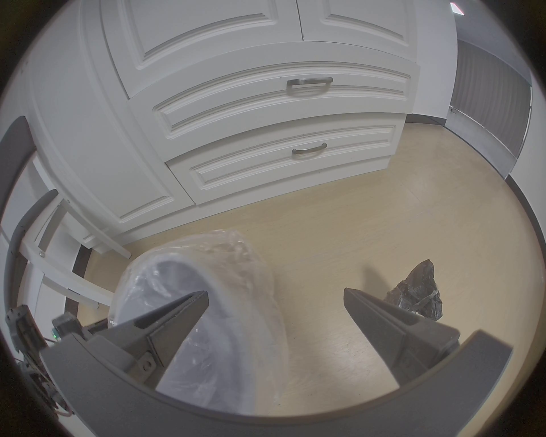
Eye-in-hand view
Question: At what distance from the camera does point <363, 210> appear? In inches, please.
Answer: The camera is 17.5 in from point <363, 210>.

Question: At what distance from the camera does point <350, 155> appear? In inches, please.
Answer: The camera is 17.6 in from point <350, 155>.

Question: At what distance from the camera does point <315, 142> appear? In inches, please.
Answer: The camera is 15.4 in from point <315, 142>.

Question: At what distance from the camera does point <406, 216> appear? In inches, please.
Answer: The camera is 15.7 in from point <406, 216>.

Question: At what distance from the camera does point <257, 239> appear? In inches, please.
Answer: The camera is 17.8 in from point <257, 239>.

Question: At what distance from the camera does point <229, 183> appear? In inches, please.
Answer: The camera is 17.3 in from point <229, 183>.

